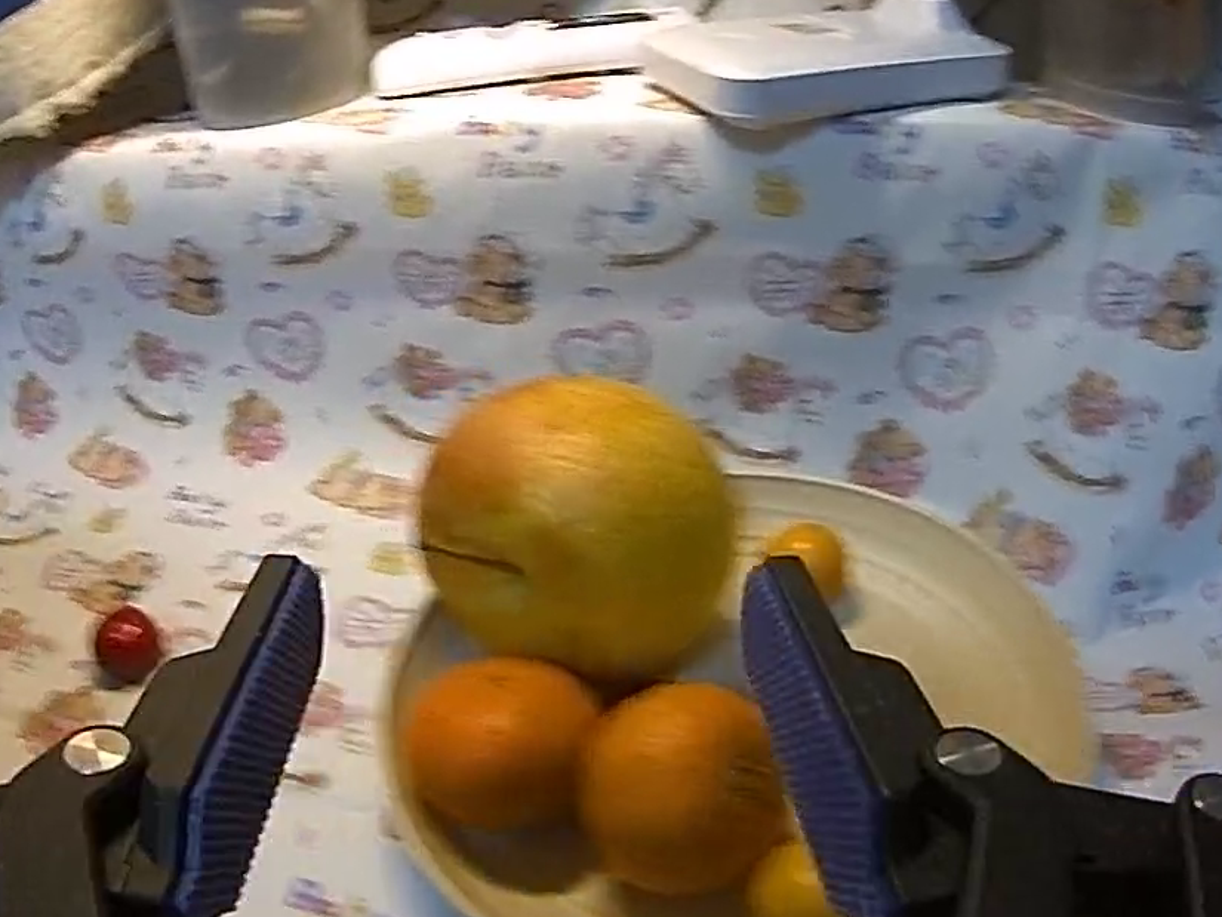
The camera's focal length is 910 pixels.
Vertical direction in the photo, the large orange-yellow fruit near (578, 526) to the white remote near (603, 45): up.
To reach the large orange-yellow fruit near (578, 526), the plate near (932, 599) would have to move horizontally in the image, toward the left.
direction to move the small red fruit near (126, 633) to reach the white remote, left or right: right
